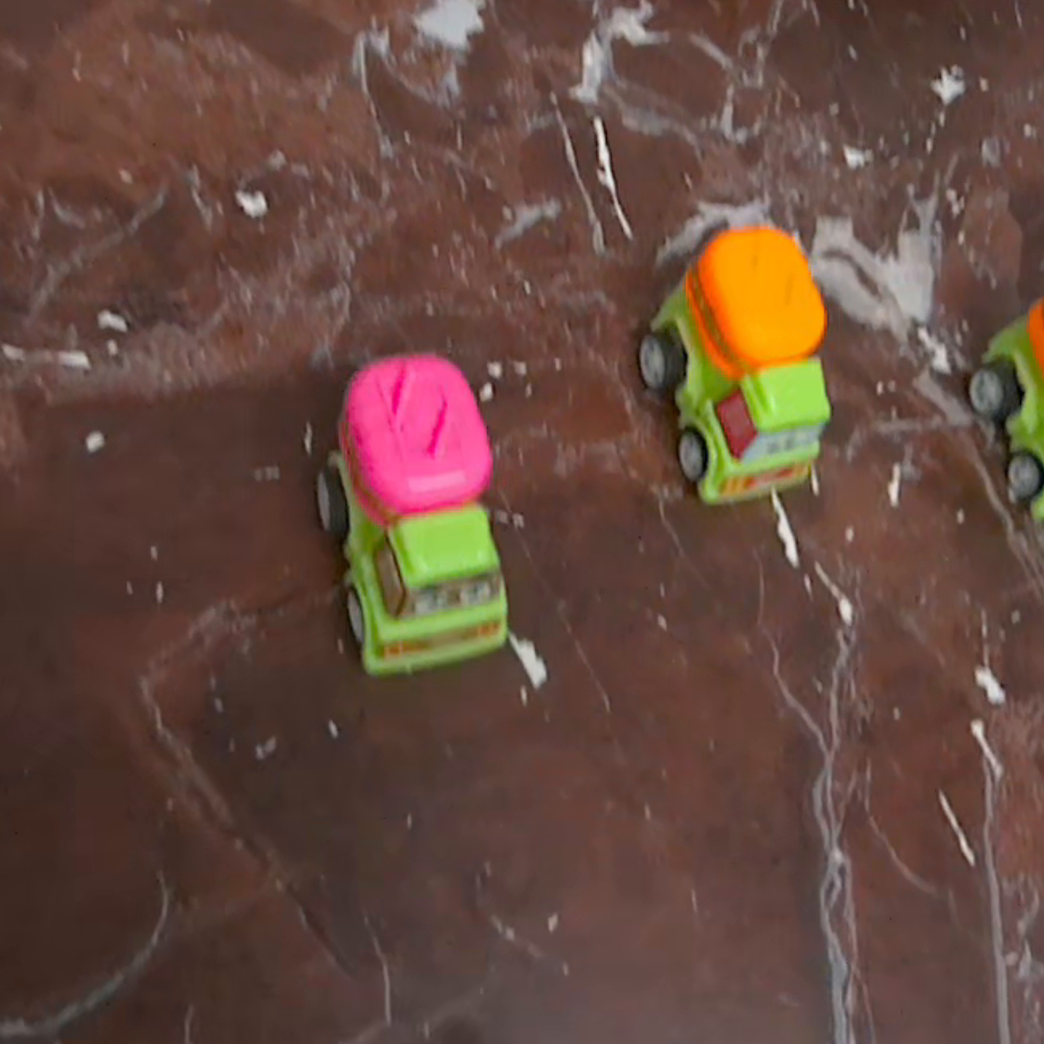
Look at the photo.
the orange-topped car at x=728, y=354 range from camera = 9.2 inches.
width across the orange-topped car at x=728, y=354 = 1.5 inches.
